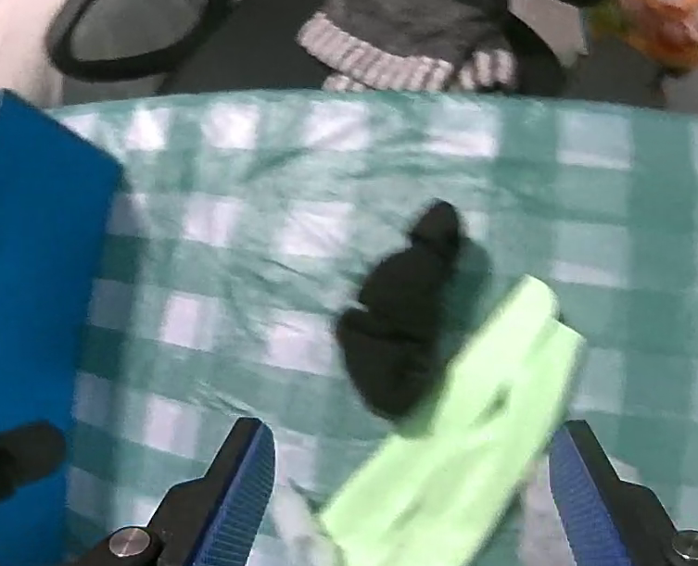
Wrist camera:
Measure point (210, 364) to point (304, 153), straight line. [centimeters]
12.7 cm
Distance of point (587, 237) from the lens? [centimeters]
25.6 cm
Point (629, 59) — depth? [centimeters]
34.9 cm
